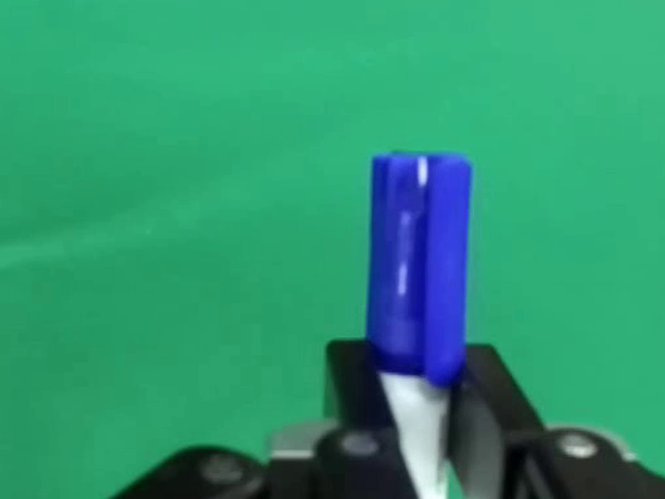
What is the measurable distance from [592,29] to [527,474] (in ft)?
1.769

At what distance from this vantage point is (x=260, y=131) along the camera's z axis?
0.440 meters

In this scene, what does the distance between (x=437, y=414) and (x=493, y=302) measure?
0.310 m

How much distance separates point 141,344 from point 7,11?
0.158m

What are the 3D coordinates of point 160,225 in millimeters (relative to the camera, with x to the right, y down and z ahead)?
(-71, -10, 387)

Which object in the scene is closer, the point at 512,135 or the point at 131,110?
the point at 131,110

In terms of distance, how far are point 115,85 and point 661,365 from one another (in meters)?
0.310

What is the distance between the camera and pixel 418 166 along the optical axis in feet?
0.530

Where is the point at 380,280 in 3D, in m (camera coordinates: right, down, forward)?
(0.008, 0.005, 0.164)

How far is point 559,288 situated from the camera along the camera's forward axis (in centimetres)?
49.6

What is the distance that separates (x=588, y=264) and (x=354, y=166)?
14.4 centimetres

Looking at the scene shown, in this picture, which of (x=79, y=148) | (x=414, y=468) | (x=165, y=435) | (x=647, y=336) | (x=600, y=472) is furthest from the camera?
(x=647, y=336)

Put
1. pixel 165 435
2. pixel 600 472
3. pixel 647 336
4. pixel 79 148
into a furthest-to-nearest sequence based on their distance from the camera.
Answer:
pixel 647 336 > pixel 79 148 > pixel 165 435 > pixel 600 472

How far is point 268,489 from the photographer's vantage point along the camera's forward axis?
0.123 metres

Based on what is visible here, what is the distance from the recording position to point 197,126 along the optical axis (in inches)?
16.64

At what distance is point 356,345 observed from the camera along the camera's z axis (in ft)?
0.540

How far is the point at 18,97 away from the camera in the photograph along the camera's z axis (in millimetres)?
382

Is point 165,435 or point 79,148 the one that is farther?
point 79,148

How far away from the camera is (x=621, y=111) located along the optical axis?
60.0 centimetres

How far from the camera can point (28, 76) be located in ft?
1.278

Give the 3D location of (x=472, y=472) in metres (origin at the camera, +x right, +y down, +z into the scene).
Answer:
(0.023, 0.037, 0.160)

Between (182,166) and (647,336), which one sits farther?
(647,336)

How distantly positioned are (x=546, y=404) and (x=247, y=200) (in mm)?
169
